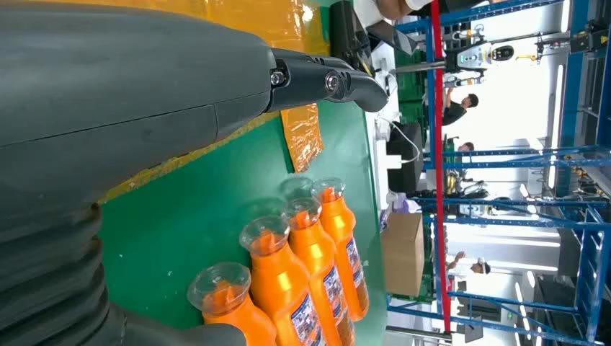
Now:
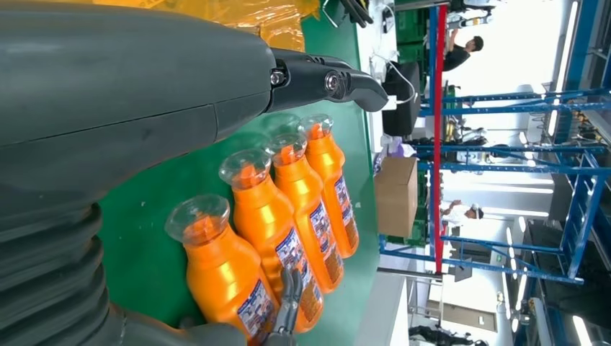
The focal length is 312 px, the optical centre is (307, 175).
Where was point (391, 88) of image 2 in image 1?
[395, 147]
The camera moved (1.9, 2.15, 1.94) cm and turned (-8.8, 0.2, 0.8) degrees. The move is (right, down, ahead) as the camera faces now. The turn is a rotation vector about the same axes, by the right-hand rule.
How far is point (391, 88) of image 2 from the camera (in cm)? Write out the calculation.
In image 1: (395, 147)
Lens distortion: small
Without the rotation = (395, 147) rotated by (8.8, -0.2, -0.8) degrees = (395, 96)
Shift in y = 96 - 88 = 8 px, too small to triangulate
Estimated depth ≈ 87.0 cm
